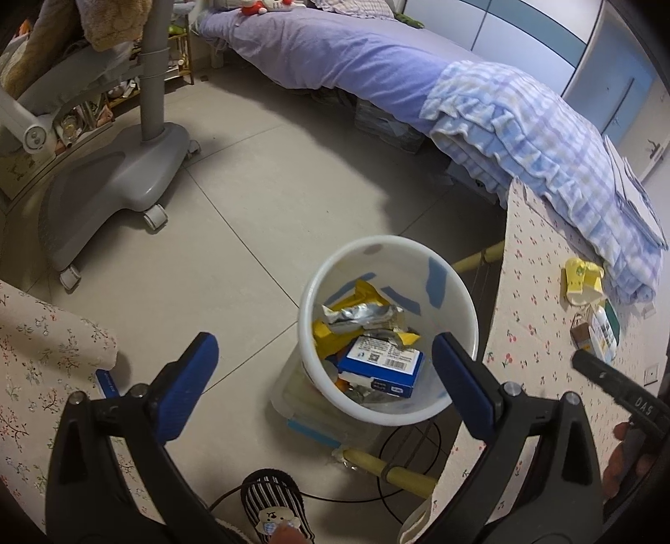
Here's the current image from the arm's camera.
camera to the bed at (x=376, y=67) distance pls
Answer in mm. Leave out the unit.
526

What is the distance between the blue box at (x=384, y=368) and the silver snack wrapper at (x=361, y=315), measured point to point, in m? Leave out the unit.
0.068

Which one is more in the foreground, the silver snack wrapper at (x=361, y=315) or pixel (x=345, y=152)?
silver snack wrapper at (x=361, y=315)

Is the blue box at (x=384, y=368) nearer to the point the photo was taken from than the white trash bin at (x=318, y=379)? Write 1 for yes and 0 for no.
0

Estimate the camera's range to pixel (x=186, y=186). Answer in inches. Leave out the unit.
25.5

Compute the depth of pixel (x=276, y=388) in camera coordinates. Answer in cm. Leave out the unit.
34.3

